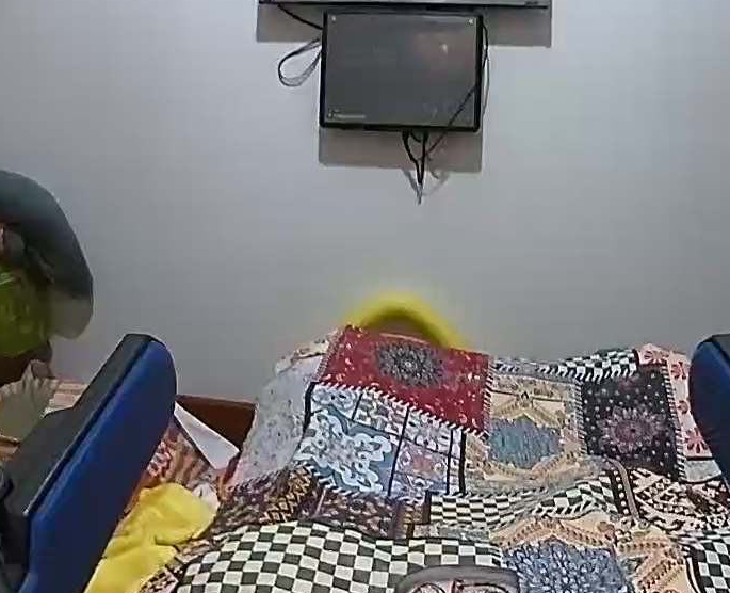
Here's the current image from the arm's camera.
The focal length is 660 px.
### Can you tell how far point <679, 33> is from the camera? Use feet.
About 4.8 ft

### How much distance separates the camera from the yellow cloth? Use feet.
About 2.1 ft

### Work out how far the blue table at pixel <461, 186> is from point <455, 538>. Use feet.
I can't find the blue table in this picture.

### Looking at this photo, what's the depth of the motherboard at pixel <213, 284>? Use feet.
This photo doesn't show any motherboard.

### Point to the patchwork bedspread.
<538, 454>

